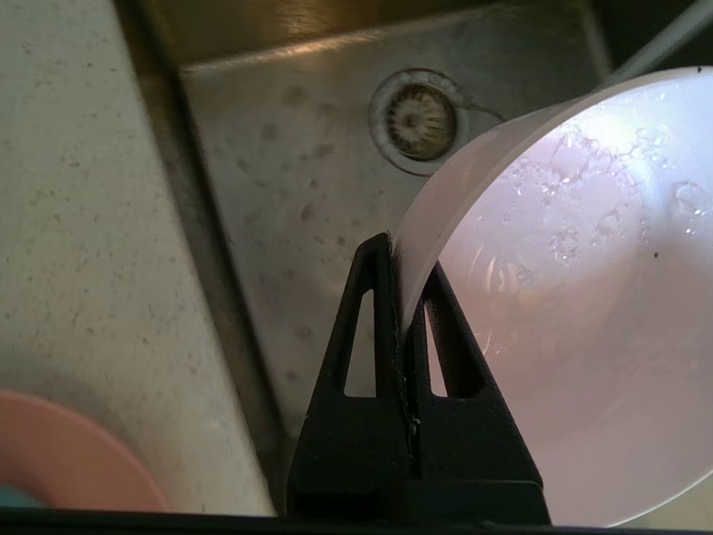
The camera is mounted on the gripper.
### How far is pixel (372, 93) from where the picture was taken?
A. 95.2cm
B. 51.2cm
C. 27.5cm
B

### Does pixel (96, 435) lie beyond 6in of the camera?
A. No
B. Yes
B

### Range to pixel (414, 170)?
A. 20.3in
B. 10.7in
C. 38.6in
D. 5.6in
A

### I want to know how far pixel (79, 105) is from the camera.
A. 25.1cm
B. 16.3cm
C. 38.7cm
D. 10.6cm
A

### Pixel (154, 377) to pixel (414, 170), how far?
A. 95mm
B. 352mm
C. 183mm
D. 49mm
B

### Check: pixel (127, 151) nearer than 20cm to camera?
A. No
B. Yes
A

